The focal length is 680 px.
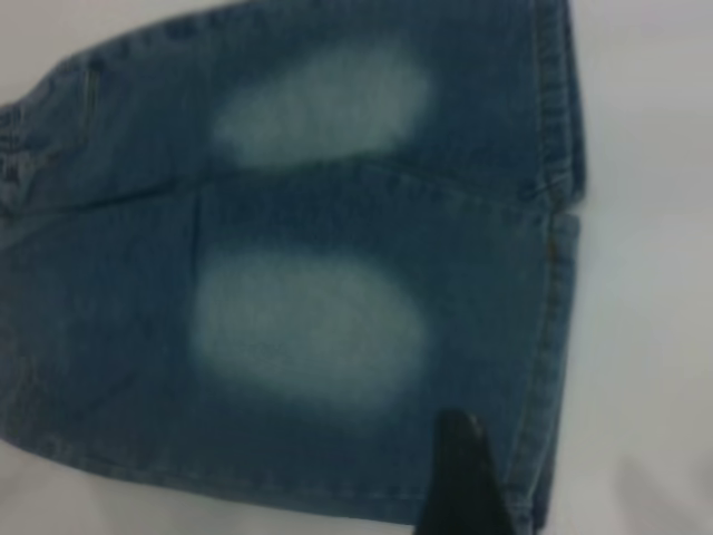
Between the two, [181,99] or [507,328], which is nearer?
[507,328]

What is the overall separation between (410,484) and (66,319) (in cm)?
29.2

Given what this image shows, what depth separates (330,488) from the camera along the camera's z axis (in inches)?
16.17

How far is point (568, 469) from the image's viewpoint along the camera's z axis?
14.84 inches

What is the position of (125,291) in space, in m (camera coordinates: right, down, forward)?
(-0.167, 0.013, 0.504)

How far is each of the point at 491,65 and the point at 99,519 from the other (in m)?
0.411

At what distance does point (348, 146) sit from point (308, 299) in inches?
4.49

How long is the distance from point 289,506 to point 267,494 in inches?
0.62

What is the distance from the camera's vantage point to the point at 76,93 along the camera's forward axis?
61.1cm

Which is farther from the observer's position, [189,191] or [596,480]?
[189,191]

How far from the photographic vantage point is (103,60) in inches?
24.04

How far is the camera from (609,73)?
0.438 m

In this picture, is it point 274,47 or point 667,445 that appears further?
point 274,47

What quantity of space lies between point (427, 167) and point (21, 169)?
1.217 ft

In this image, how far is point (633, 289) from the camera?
39.3cm

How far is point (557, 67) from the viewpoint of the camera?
0.450 meters

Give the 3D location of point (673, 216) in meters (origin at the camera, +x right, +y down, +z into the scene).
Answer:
(0.187, -0.033, 0.397)

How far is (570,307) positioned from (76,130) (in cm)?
43.9

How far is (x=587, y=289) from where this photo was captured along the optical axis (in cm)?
40.1

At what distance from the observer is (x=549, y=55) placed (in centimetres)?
45.4

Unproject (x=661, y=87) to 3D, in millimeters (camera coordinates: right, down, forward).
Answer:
(192, -115, 423)
